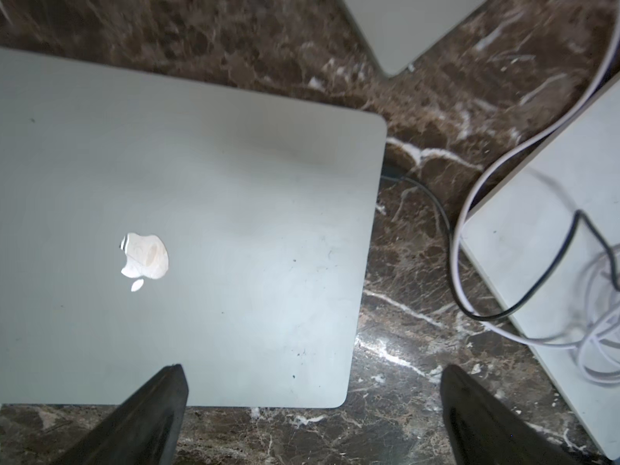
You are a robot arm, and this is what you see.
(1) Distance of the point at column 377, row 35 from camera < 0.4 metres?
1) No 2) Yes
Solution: 2)
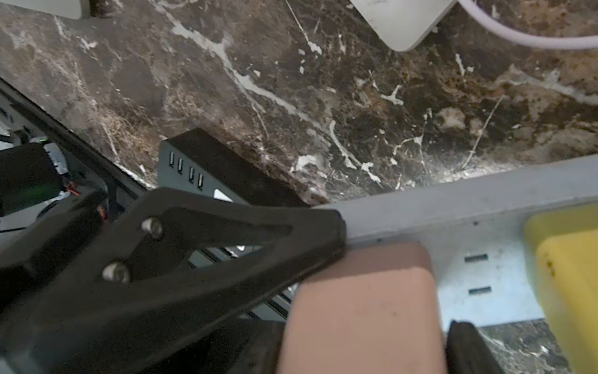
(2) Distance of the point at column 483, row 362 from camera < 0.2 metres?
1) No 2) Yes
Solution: 2)
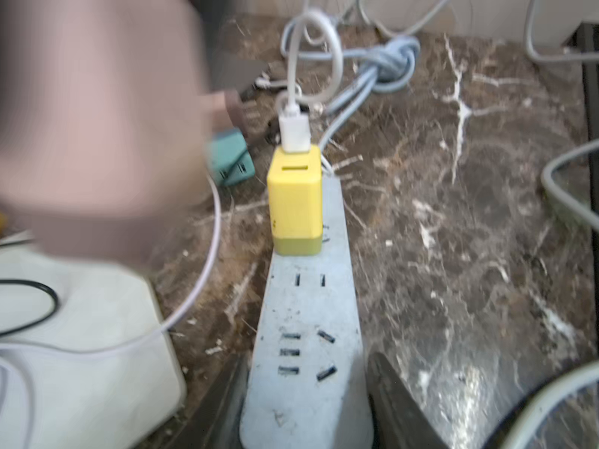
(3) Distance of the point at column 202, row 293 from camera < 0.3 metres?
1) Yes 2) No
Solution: 1)
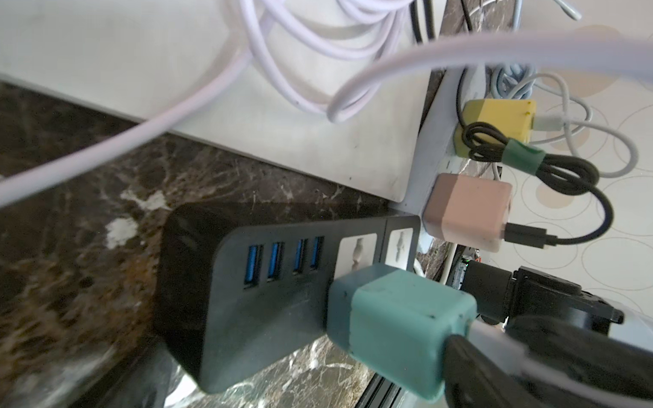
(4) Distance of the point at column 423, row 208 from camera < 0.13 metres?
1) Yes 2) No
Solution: 2)
